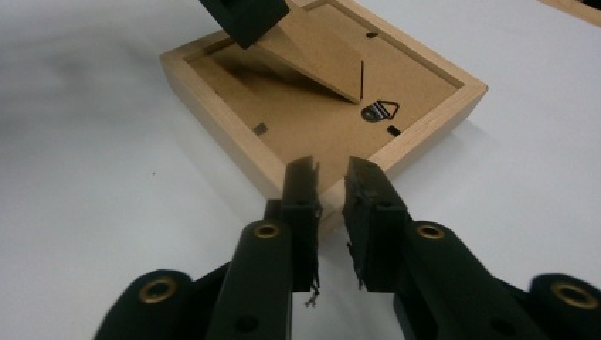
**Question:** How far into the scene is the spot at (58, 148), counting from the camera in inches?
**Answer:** 6 inches

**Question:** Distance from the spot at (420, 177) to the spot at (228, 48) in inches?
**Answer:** 5 inches

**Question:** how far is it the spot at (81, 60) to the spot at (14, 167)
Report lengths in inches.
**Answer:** 3 inches

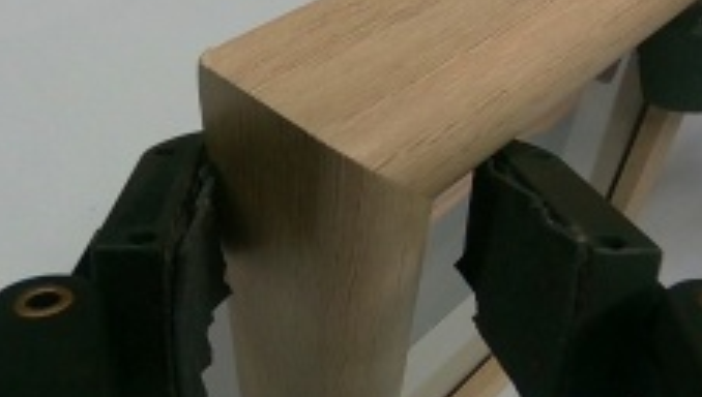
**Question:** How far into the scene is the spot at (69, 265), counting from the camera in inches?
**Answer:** 7 inches

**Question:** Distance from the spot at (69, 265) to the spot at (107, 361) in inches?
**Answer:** 5 inches

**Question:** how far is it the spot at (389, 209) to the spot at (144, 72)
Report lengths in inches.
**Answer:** 7 inches

